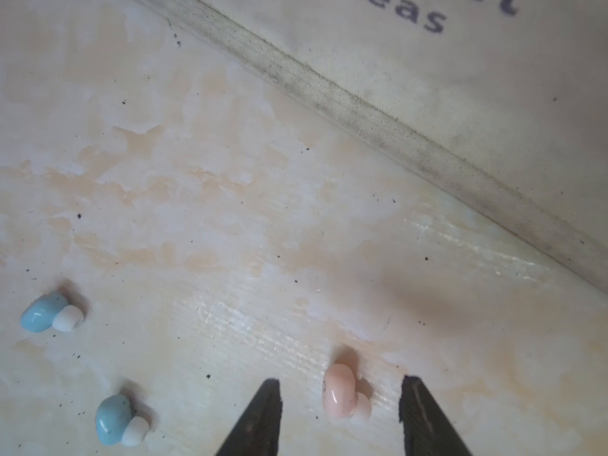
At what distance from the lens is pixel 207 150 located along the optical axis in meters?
0.159

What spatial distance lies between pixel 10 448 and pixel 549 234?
30.8cm

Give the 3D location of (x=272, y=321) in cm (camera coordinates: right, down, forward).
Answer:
(-1.4, 4.3, 15.8)

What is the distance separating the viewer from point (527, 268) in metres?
0.127

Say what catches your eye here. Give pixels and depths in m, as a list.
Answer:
- worktop (179,191): 0.165 m
- pink bud (341,392): 0.144 m

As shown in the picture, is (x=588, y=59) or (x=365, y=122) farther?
(x=365, y=122)

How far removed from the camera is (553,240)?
0.404ft

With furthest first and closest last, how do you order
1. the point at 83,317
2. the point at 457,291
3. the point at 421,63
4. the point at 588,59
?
the point at 83,317 > the point at 457,291 > the point at 421,63 > the point at 588,59

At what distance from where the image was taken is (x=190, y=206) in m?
0.164

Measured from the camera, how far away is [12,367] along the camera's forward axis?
20.0 centimetres

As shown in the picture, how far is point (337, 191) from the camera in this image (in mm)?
145

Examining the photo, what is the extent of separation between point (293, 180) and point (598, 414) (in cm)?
16.6

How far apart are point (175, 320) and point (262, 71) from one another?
0.124 meters

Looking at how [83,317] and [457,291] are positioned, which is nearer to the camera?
[457,291]

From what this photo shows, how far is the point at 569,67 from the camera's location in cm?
8.6

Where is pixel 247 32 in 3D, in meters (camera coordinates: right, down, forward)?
(-0.026, -0.086, 0.149)

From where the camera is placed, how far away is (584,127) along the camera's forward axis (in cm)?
10.1

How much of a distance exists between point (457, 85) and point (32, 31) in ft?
0.707
